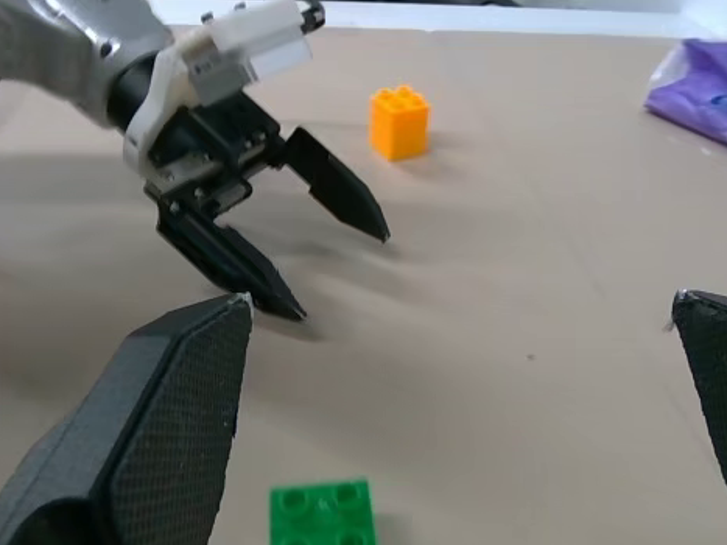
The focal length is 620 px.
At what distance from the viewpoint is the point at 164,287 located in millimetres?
317

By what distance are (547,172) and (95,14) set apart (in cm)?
29.7

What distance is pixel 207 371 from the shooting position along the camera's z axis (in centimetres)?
8.2

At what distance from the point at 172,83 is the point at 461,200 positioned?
7.82 inches

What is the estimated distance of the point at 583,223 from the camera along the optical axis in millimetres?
381

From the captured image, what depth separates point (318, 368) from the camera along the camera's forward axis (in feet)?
0.89

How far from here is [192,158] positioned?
28.5 cm

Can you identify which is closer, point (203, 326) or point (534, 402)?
point (203, 326)

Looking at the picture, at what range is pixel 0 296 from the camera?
0.31m

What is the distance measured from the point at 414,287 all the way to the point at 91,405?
256 mm

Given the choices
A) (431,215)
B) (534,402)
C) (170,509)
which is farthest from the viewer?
(431,215)

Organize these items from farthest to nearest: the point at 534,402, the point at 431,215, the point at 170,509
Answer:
the point at 431,215, the point at 534,402, the point at 170,509

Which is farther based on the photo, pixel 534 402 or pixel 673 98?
pixel 673 98

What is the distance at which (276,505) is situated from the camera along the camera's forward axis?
18.3cm

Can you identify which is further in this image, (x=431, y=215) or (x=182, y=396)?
(x=431, y=215)

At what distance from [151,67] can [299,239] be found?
0.377ft

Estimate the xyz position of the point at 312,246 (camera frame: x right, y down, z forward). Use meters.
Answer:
(-0.028, -0.014, 0.342)

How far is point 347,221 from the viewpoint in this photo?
34.4cm

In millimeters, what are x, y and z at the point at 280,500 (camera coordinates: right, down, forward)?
(-24, 66, 182)

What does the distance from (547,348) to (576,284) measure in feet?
0.19

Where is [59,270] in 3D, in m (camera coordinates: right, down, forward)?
(-0.155, -0.001, 0.325)

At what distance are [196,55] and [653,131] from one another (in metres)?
0.40

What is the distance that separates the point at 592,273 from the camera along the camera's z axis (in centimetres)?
34.0
